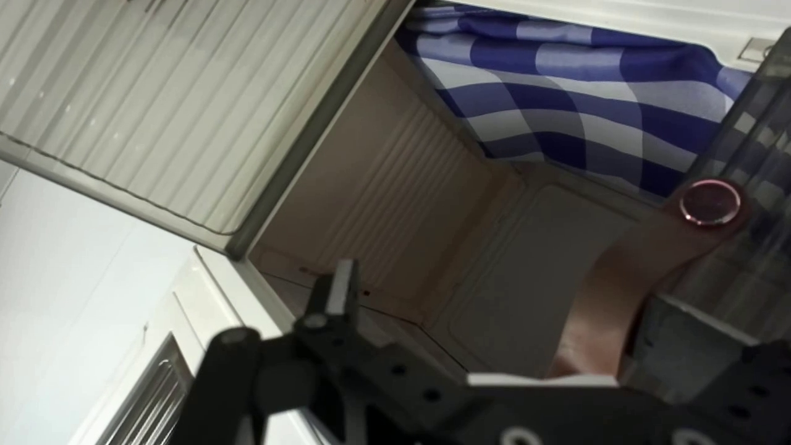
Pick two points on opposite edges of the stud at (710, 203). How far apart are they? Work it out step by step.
Actual size ≈ 1.6 cm
Edges: (710, 179), (710, 228)
Size in the image = 228 - 179 = 49 px
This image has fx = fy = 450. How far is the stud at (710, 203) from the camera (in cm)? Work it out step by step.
Distance from the camera = focal length × actual size / size in the image = 450 × 1.6 / 49 = 14.7 cm
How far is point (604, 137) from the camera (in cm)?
31.3
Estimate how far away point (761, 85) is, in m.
0.15
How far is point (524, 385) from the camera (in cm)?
9.8
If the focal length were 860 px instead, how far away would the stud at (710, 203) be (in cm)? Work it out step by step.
Distance from the camera = focal length × actual size / size in the image = 860 × 1.6 / 49 = 28.1 cm
